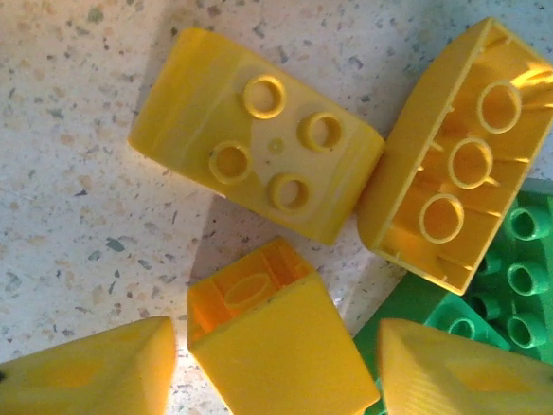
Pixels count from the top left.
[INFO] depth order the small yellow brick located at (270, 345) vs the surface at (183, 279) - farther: the surface at (183, 279)
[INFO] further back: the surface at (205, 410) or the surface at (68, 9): the surface at (205, 410)
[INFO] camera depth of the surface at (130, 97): 9 centimeters
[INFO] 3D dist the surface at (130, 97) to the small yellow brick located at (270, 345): 7 centimeters
